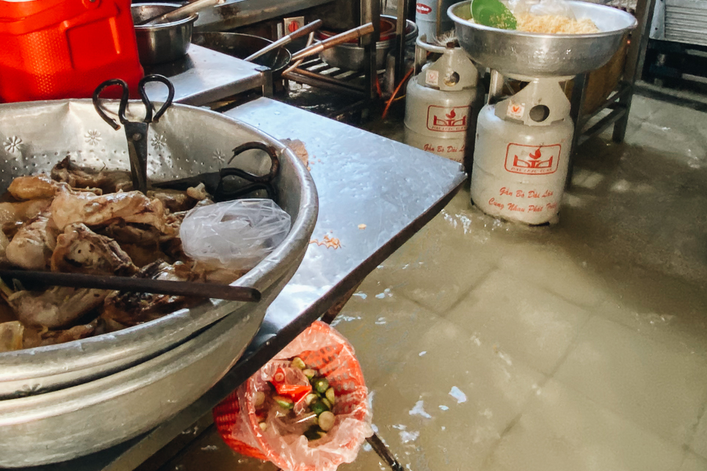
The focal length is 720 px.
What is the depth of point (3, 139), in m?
1.049
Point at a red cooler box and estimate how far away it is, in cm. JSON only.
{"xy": [33, 20], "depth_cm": 116.4}
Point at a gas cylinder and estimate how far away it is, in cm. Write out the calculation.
Pixel: (523, 153)
Edge pixels: (508, 219), (541, 79)
Apparent size = √((541 − 508)² + (219 − 79)²) = 144 px
Physical size ≈ 41.7 cm
Depth = focal length × physical size / apparent size = 720 × 41.7 / 144 = 208.5 cm
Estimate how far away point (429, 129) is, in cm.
241.6
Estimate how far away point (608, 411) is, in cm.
152.2
